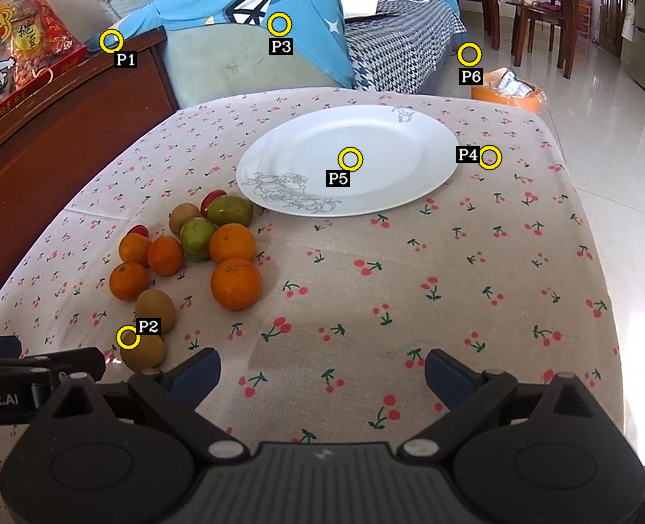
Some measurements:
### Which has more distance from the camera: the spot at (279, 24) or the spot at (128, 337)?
spot at (279, 24)

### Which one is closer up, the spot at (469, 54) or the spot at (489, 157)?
spot at (489, 157)

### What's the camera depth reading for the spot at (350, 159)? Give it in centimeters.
29.3

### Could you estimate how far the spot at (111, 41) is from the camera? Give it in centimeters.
45.3

